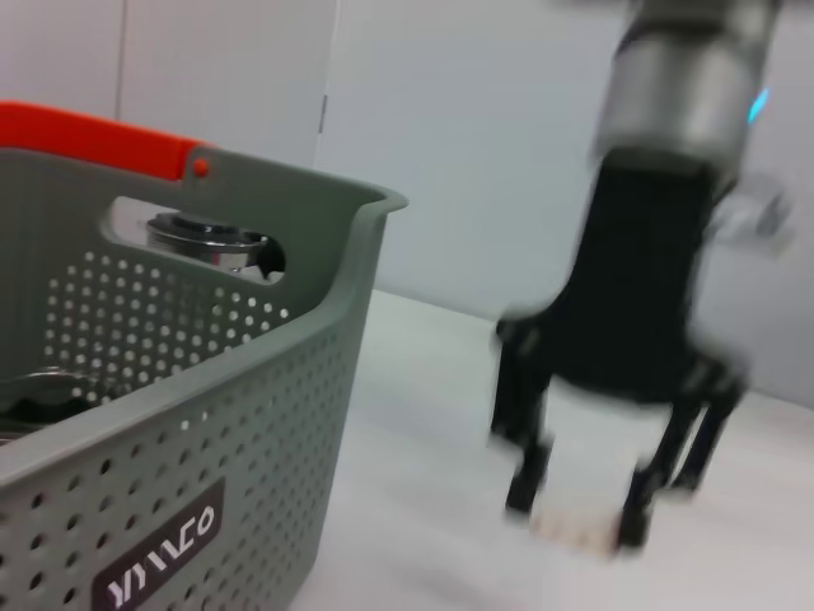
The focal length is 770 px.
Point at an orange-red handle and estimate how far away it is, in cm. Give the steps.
Location: (29, 126)
Edges: (93, 162), (101, 118)
Span in the image = sqrt((101 - 93)**2 + (162 - 118)**2) = 45 px
Actual span ~ 2.3 cm
Depth = focal length * actual span / span in the image = 770 * 2.3 / 45 = 39.4 cm
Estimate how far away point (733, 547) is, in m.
0.487
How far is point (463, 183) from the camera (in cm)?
87.3
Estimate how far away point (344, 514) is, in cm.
44.2
